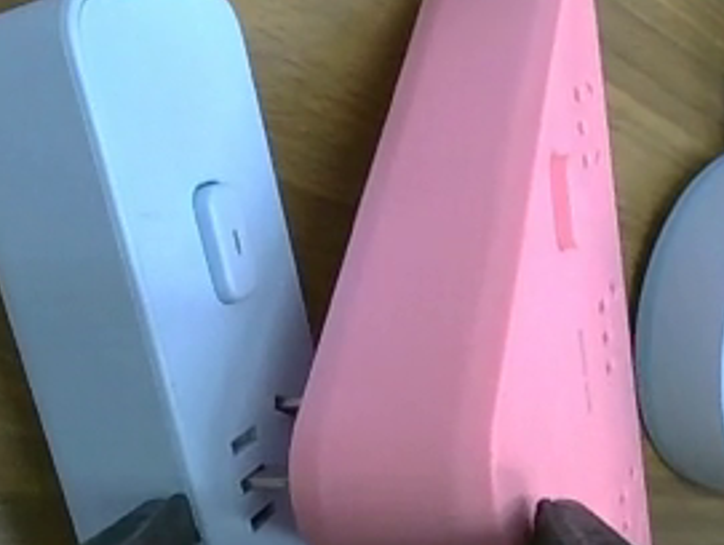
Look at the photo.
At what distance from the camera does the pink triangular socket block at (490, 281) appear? That's 15.2 centimetres.
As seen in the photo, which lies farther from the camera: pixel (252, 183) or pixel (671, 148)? Pixel (671, 148), it's more distant.
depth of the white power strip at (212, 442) Approximately 15.1 centimetres.
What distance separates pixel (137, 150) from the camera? It's 14.6 centimetres away.
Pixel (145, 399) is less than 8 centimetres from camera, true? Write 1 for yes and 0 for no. 0
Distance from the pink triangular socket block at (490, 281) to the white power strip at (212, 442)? Close to 4.7 centimetres.
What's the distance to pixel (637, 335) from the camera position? 27.7 centimetres.
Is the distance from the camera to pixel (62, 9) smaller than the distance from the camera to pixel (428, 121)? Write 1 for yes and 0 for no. 1
